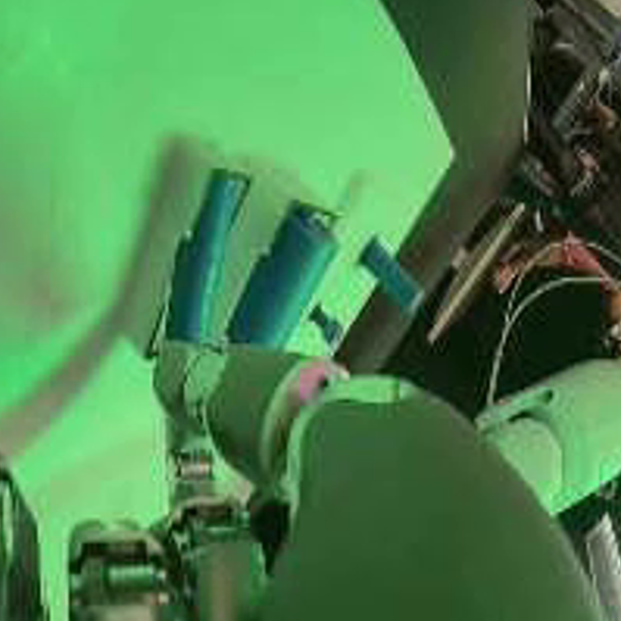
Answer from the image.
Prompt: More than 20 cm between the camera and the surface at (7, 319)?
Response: No.

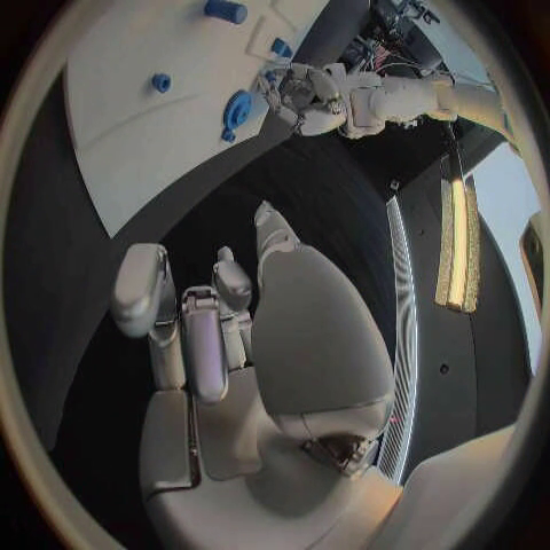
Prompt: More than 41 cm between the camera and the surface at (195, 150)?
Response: No.

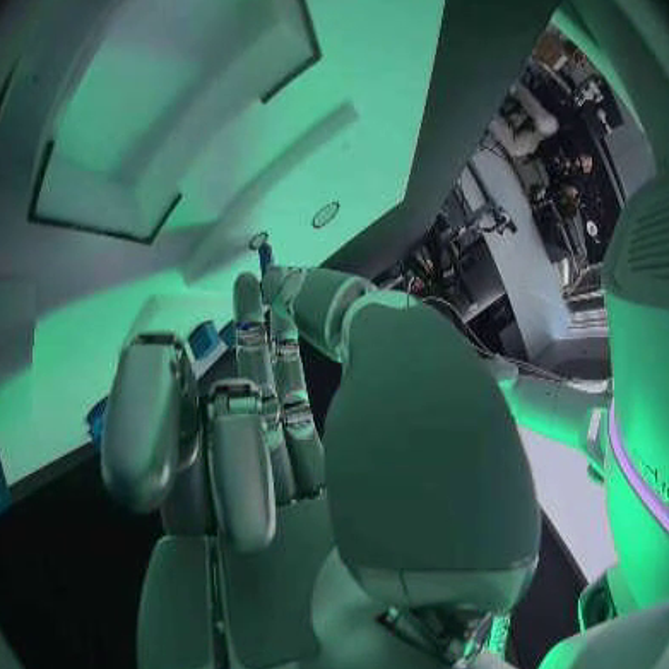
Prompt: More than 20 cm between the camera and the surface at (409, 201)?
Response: Yes.

